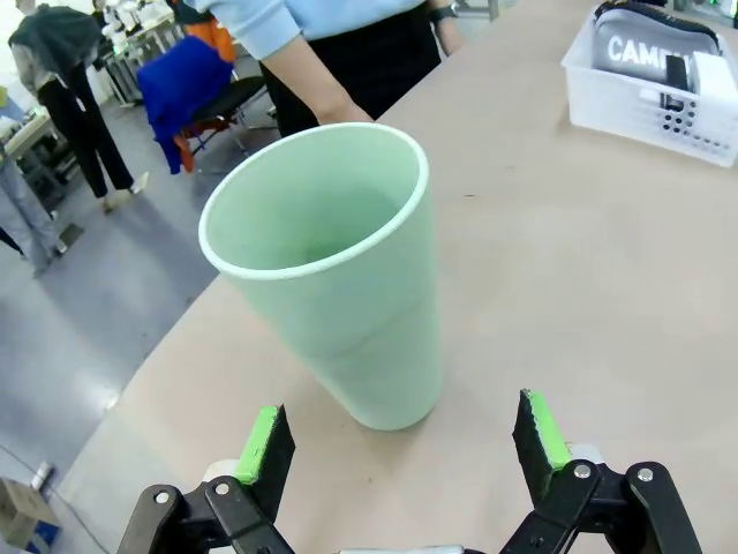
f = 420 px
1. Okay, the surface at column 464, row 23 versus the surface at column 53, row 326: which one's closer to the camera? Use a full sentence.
The nearer to the camera, of the surface at column 464, row 23 and the surface at column 53, row 326, is the surface at column 464, row 23.
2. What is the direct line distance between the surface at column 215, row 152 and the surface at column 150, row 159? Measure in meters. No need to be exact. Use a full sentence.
The real-world distance between the surface at column 215, row 152 and the surface at column 150, row 159 is approximately 0.7 m.
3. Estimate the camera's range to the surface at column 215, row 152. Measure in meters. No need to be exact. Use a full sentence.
The camera is separated from the surface at column 215, row 152 by 2.4 m.
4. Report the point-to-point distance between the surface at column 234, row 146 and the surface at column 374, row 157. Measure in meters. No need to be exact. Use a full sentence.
The segment joining the surface at column 234, row 146 and the surface at column 374, row 157 has a length of 2.5 m.
